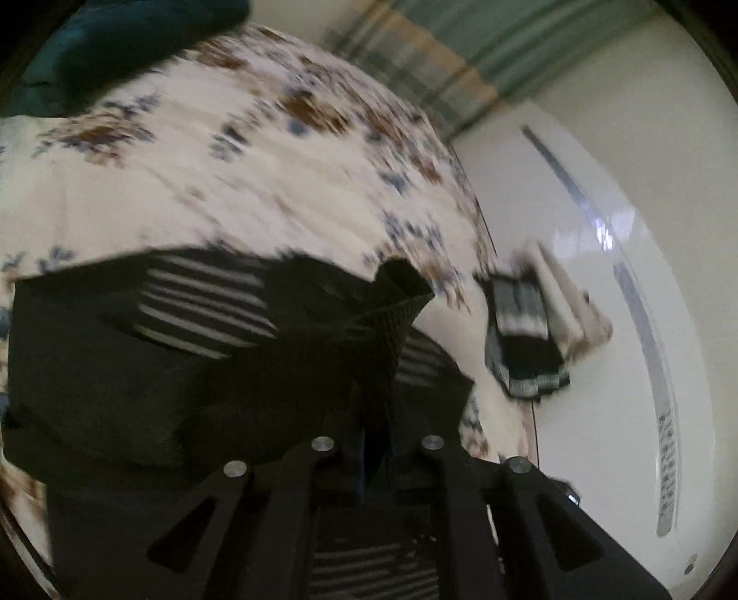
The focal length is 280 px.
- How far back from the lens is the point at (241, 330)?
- 0.247 metres.
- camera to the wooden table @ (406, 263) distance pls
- I can't spot any wooden table.
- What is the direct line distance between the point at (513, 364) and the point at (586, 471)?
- 0.325 metres.
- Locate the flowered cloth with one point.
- (277, 162)
